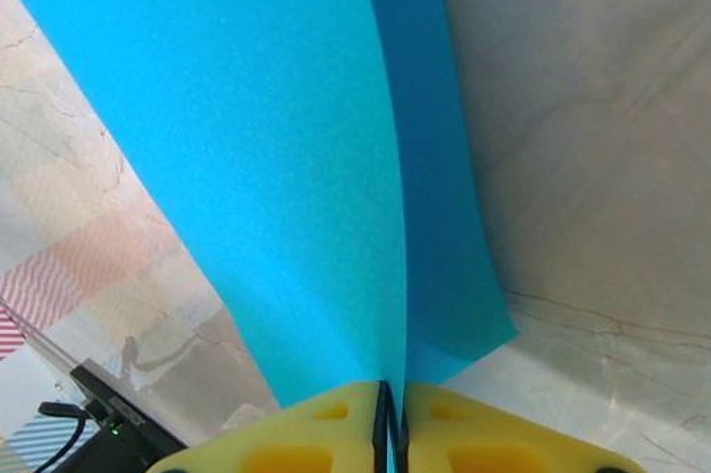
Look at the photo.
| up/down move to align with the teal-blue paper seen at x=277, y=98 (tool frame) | Up: 4.8 cm. |
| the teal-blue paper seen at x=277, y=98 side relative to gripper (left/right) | Left. |
